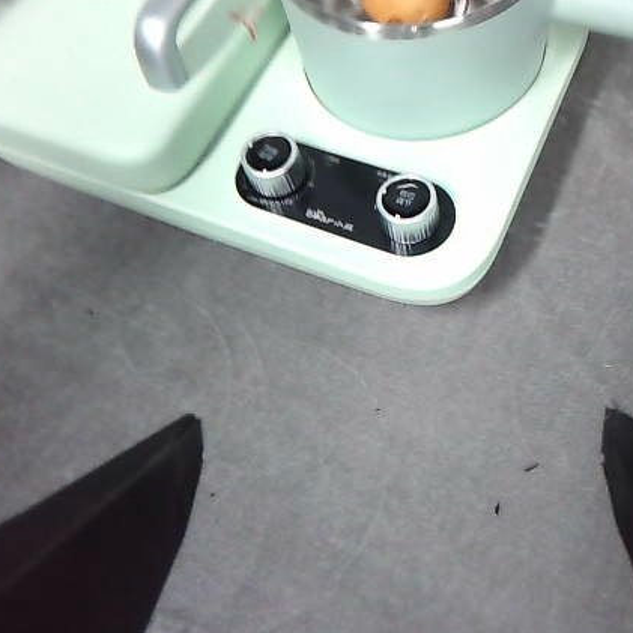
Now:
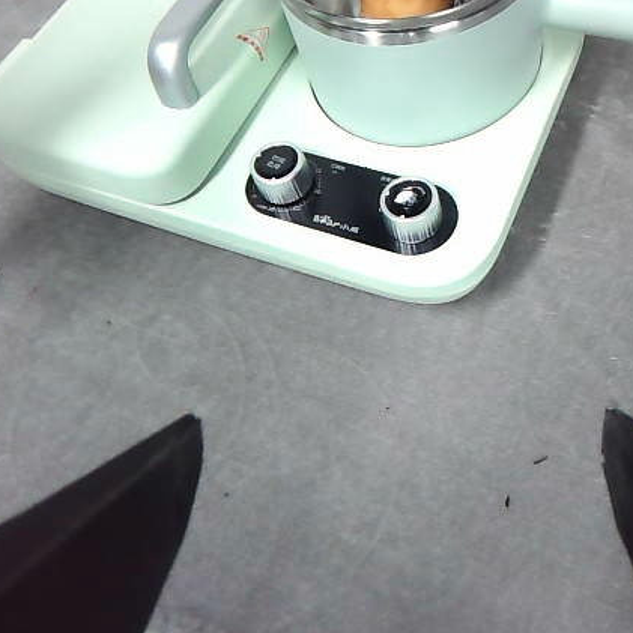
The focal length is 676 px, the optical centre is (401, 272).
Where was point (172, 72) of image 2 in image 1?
[159, 51]
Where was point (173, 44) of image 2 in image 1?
[161, 20]
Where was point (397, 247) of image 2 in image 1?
[392, 247]
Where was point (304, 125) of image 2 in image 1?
[298, 113]
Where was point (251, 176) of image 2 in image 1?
[242, 166]
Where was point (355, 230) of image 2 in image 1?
[349, 228]
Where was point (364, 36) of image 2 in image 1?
[363, 28]
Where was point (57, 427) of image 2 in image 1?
[37, 420]
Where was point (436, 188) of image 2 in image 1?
[435, 187]
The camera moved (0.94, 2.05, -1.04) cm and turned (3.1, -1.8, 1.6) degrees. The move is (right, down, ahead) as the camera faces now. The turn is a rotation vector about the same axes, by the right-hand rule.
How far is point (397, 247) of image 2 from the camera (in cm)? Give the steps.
In image 1: (392, 247)
Lens distortion: small
Without the rotation = (392, 247) rotated by (-3.1, 1.8, -1.6) degrees = (413, 284)
Shift in y = 284 − 247 = 37 px
Pixels from centre = 284 − 272 = 12 px
Depth = (focal length × move down − pixels from centre × move ahead) / shift = (676 × 2.05 − 12 × (-1.04)) / 37 = (1385.8 − (-12.48)) / 37 = 1398.28 / 37 = 37.8 cm
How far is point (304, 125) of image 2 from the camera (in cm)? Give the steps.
In image 1: (298, 113)
Lens distortion: small
Without the rotation = (298, 113) rotated by (-3.1, 1.8, -1.6) degrees = (317, 154)
Shift in y = 154 − 125 = 29 px
Pixels from centre = 154 − 272 = -118 px
Depth = (focal length × move down − pixels from centre × move ahead) / shift = (676 × 2.05 − (-118) × (-1.04)) / 29 = (1385.8 − 122.72) / 29 = 1263.08 / 29 = 43.6 cm
